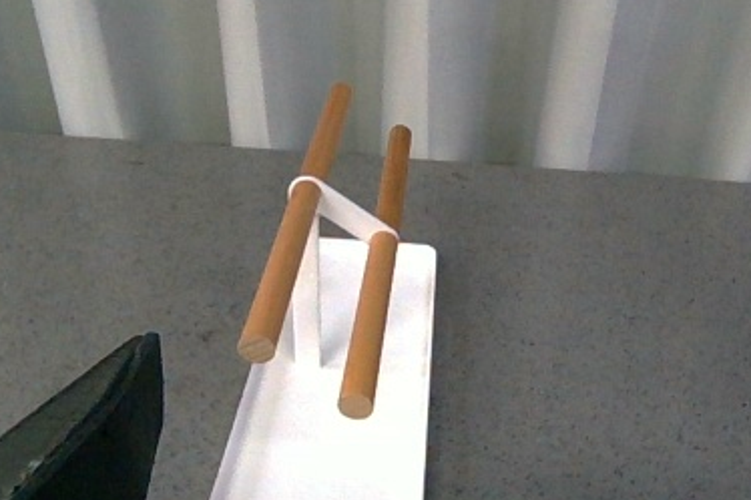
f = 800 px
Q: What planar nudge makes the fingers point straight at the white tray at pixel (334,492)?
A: Left 4.8 cm, down 26.5 cm
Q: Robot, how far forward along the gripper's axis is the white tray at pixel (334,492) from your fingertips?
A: 20.2 cm
